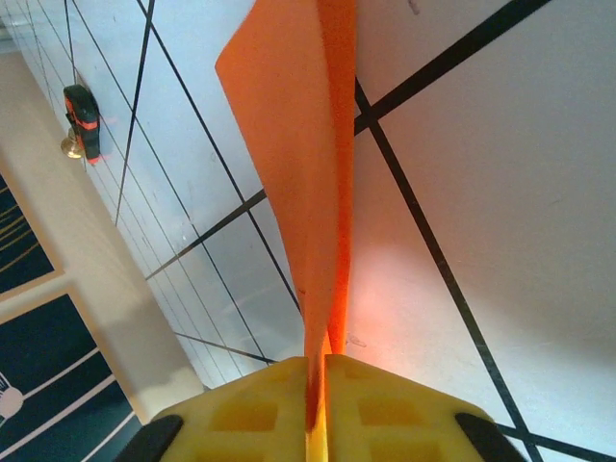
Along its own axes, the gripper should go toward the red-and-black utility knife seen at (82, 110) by 20 centimetres left and 2 centimetres up.
